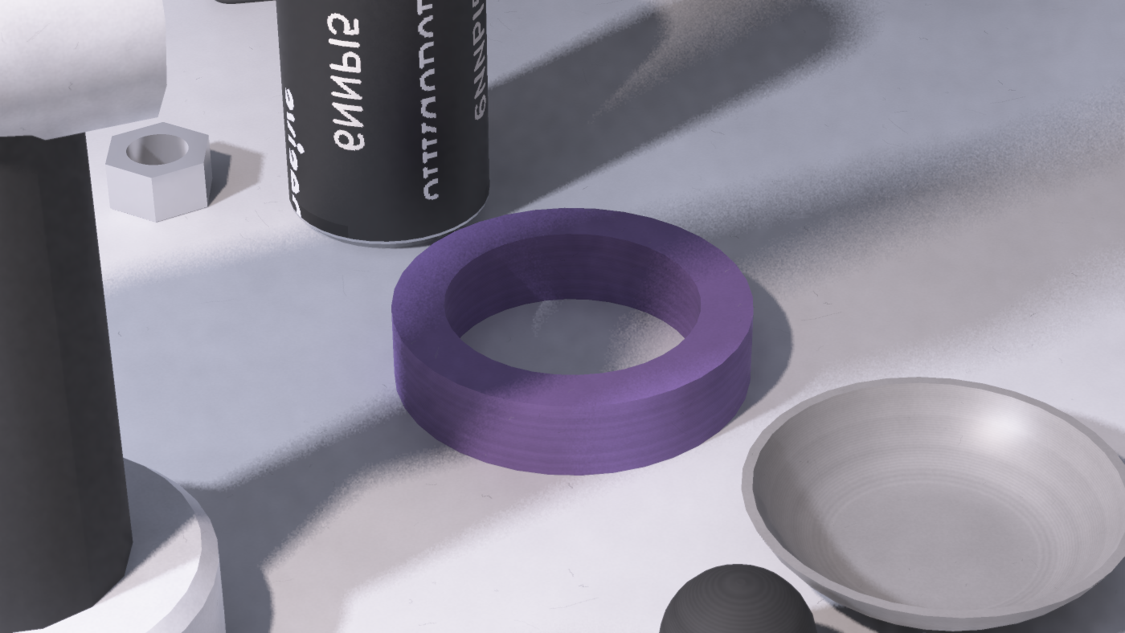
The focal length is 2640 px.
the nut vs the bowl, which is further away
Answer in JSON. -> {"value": "nut"}
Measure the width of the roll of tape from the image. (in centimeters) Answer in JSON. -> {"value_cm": 10.4}
